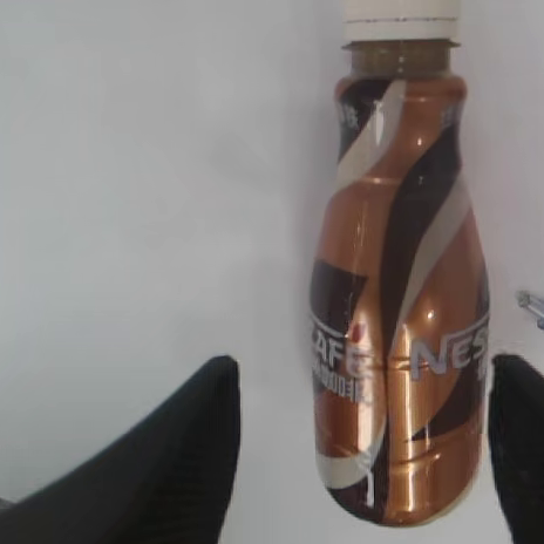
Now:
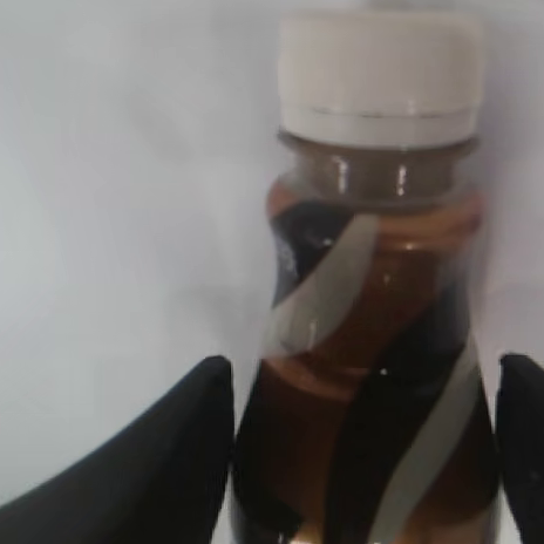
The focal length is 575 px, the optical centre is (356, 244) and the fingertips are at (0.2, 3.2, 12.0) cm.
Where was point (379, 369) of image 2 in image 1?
[410, 179]
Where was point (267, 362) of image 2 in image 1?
[337, 194]
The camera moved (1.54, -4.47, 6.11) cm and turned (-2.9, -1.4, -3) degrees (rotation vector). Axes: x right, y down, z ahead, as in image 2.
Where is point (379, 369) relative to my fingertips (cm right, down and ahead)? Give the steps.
Same point in image 1: (410, 179)
Lens distortion: small
With the camera's turn undone = (410, 179) rotated by (2.9, 1.4, 3) degrees = (429, 152)
Shift in y = 152 - 369 = -217 px
Pixels from centre = 152 - 244 = -92 px
Depth = (focal length * move down - pixels from centre * move ahead) / shift = (575 * (-4.47) - (-92) * 6.11) / (-217) = (-2570.25 - (-562.12)) / (-217) = -2008.13 / (-217) = 9.3 cm
Right of the camera = (x - centre x) * depth / focal length = (379 - 356) * 9.3 / 575 = 0.4 cm
Down from the camera = (y - centre y) * depth / focal length = (369 - 244) * 9.3 / 575 = 2.0 cm
Offset = (right, down, depth) - fingertips = (0.4, 2.0, 9.3) - (0.2, 3.2, 12.0) = (0.2, -1.2, -2.7) cm
Is that point where the fingertips would close? no
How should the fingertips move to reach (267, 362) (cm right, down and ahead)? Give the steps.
Same point in image 1: (337, 194)
Lens distortion: small
With the camera's turn undone = (337, 194) rotated by (2.9, 1.4, 3) degrees = (354, 164)
Shift in y = 164 - 362 = -198 px
Pixels from centre = 164 - 244 = -80 px
Depth = (focal length * move down - pixels from centre * move ahead) / shift = (575 * (-4.47) - (-80) * 6.11) / (-198) = (-2570.25 - (-488.8)) / (-198) = -2081.45 / (-198) = 10.5 cm
Right of the camera = (x - centre x) * depth / focal length = (267 - 356) * 10.5 / 575 = -1.6 cm
Down from the camera = (y - centre y) * depth / focal length = (362 - 244) * 10.5 / 575 = 2.2 cm
Offset = (right, down, depth) - fingertips = (-1.6, 2.2, 10.5) - (0.2, 3.2, 12.0) = (-1.8, -1.0, -1.5) cm
Is that point where the fingertips would close? maybe
